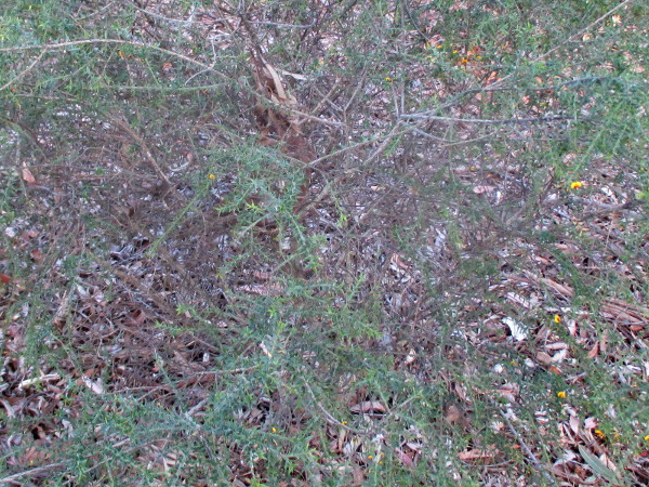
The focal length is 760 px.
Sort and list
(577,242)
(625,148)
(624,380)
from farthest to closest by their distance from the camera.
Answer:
1. (624,380)
2. (577,242)
3. (625,148)

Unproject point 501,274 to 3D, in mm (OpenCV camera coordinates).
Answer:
(579, 95, 2599)

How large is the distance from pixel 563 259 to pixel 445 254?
0.48 metres

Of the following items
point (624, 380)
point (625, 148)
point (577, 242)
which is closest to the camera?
point (625, 148)

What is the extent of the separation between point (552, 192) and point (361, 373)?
0.93m

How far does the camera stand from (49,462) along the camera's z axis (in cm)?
217

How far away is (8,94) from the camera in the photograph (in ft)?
6.58

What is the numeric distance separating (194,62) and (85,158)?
77cm

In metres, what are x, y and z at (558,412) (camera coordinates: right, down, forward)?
(0.67, 0.48, 2.34)

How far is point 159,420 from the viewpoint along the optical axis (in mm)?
1942

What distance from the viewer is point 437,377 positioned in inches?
96.4

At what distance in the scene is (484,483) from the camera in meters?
2.53

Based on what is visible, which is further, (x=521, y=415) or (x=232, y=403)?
(x=521, y=415)

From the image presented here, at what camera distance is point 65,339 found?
2526 mm

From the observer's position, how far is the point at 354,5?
8.73 feet

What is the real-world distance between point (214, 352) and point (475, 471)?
36.8 inches

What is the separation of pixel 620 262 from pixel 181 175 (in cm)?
160

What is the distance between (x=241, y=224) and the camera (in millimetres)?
2306

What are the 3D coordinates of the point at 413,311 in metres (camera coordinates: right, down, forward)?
(0.28, 0.21, 2.51)

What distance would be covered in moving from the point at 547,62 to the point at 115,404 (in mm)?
1576

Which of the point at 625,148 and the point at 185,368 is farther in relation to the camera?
the point at 185,368

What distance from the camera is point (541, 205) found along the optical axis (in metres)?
2.43

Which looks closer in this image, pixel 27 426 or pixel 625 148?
pixel 625 148
